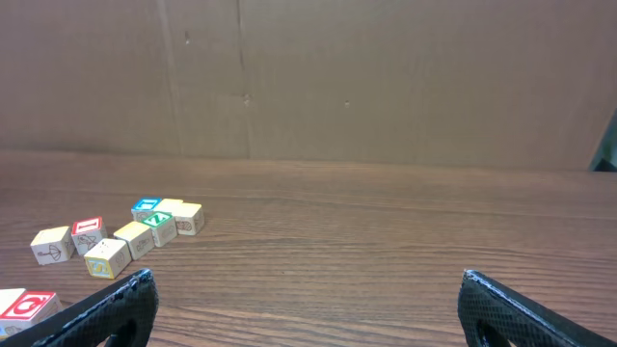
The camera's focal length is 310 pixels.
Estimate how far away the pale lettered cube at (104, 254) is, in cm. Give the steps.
True size ≈ 4.1 cm
Edges: (96, 244), (120, 272)
Apparent size = sqrt((120 - 96)^2 + (272 - 244)^2) = 37 px
Distance from the camera = focal length * true size / apparent size = 310 * 4.1 / 37 = 34.4 cm
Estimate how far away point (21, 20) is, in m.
0.576
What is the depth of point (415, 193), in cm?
51.7
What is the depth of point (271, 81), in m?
0.574
